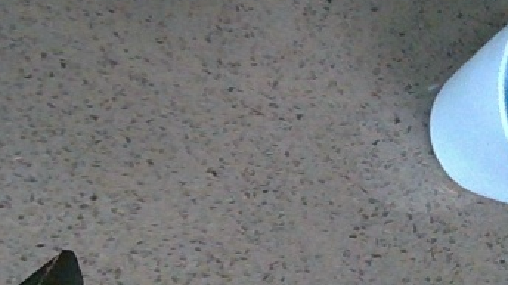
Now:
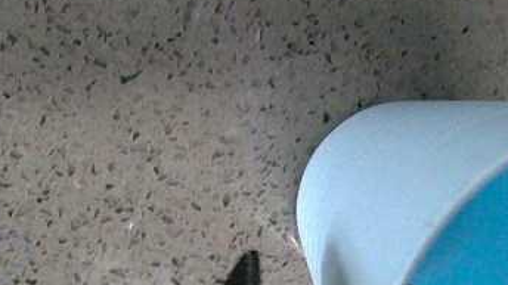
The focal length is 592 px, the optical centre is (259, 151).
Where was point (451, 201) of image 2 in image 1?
moved
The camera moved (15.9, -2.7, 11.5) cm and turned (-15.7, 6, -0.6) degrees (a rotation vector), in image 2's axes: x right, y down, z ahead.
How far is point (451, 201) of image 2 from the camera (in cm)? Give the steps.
Match in image 1: it moved, so can't triangulate
Depth: about 7.4 cm
